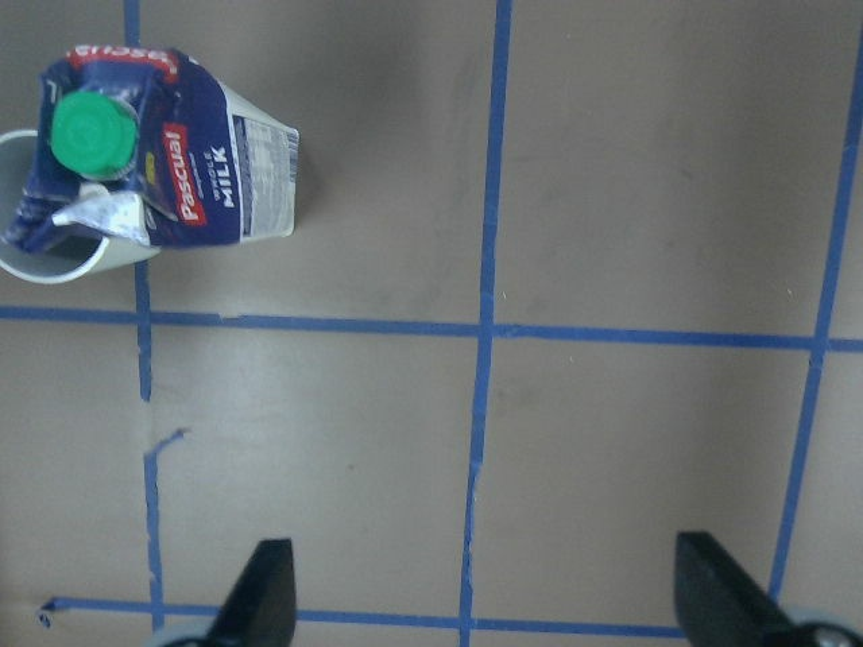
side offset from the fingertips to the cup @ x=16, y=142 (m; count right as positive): -0.236
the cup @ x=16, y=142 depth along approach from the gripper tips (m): 0.189
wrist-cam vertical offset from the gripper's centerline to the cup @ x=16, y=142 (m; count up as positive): 0.135
